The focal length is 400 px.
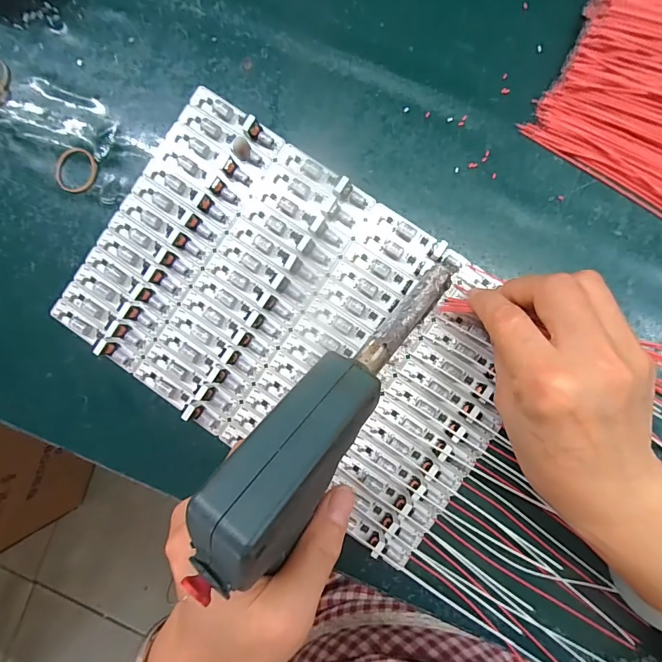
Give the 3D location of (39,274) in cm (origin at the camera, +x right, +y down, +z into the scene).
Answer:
(-21.1, -4.1, 28.8)

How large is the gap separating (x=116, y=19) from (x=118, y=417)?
28.3 cm

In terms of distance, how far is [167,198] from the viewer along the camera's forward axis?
0.27 m

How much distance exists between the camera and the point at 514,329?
0.20m

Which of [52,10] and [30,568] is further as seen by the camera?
[30,568]

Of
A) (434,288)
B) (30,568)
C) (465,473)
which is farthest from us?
(30,568)

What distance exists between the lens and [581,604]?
0.25 metres

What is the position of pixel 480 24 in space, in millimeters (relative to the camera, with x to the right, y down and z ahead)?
(98, -202, 262)

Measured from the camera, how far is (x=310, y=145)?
0.27 m

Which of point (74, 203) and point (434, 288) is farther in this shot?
point (74, 203)

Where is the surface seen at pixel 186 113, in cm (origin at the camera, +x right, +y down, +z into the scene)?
(-10.1, -15.2, 27.6)

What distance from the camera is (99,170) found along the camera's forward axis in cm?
28.2

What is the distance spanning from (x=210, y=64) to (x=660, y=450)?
395 mm

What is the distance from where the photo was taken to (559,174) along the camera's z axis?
0.26 metres

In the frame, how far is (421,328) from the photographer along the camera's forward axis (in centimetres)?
26.4

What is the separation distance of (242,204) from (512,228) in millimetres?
183

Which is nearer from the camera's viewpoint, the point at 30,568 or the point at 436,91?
the point at 436,91

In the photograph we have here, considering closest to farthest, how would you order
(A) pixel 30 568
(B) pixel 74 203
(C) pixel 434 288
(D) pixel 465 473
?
1. (C) pixel 434 288
2. (D) pixel 465 473
3. (B) pixel 74 203
4. (A) pixel 30 568

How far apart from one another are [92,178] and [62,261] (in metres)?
0.06

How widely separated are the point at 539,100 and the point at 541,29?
48 millimetres

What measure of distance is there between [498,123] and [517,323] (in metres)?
0.15

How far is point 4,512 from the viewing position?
78.7cm

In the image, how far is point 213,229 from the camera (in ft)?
0.90
